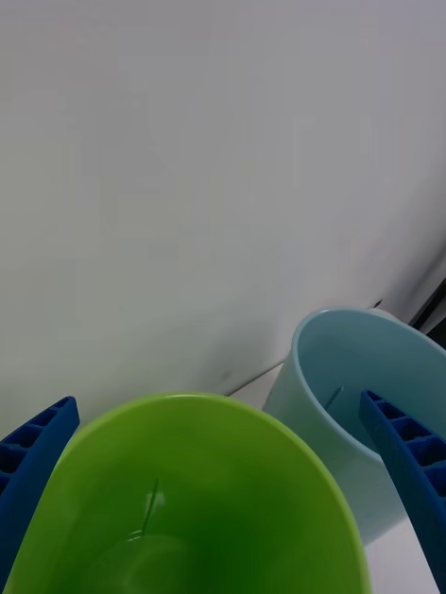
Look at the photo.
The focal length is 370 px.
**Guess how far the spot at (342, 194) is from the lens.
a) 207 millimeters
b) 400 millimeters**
b)

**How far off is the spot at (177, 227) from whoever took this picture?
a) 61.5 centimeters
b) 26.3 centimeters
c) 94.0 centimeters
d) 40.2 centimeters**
b)

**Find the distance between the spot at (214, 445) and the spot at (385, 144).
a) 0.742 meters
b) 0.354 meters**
b)

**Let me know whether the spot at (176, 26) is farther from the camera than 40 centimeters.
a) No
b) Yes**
a)

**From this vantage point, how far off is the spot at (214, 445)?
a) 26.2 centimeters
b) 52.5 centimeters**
a)

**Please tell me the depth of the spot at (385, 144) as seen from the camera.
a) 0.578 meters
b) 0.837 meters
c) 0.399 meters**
c)

